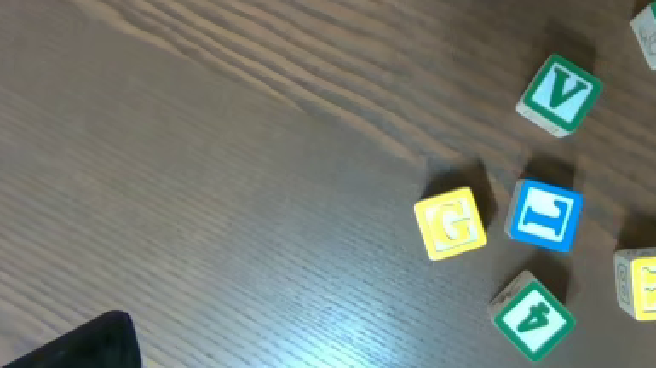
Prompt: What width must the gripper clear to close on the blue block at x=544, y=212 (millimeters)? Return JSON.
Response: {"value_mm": 32}

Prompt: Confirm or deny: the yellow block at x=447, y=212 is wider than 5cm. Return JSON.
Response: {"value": false}

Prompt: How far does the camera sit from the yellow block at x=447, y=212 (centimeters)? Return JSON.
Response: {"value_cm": 27.6}

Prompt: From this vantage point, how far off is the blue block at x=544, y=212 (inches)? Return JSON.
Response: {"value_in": 10.7}

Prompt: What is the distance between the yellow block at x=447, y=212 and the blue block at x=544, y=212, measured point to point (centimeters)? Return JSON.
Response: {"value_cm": 4.7}

